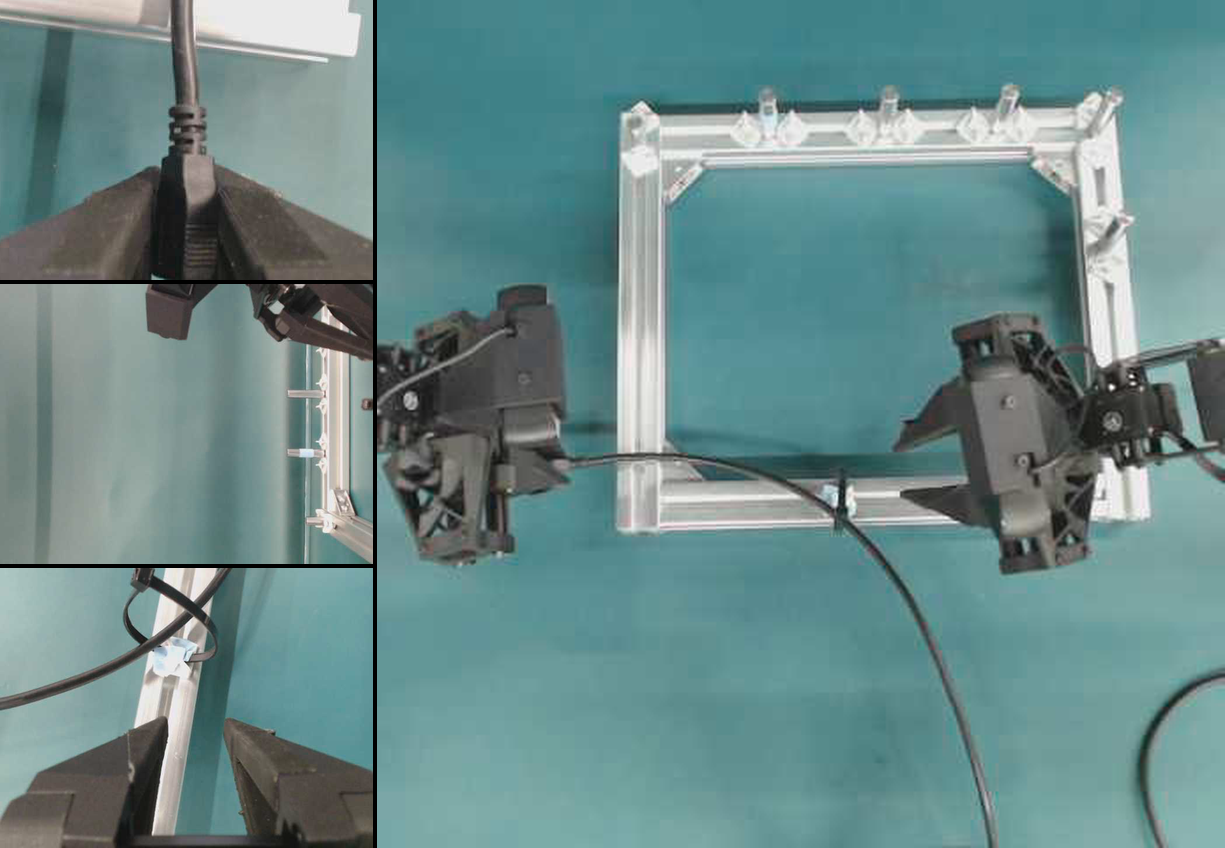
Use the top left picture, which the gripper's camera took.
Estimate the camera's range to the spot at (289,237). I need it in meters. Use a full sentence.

In camera coordinates, the spot at (289,237) has a depth of 0.096 meters.

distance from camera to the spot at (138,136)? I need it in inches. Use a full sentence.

The distance from the camera to the spot at (138,136) is 7.4 inches.

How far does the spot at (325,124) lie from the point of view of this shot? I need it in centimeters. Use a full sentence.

From the viewpoint of this photo, the spot at (325,124) is 19.8 centimeters away.

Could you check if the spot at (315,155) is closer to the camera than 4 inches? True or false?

False.

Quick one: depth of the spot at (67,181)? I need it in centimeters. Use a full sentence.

The range from the camera to the spot at (67,181) is 18.4 centimeters.

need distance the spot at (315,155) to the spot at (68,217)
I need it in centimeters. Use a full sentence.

The distance of the spot at (315,155) from the spot at (68,217) is about 10.8 centimeters.

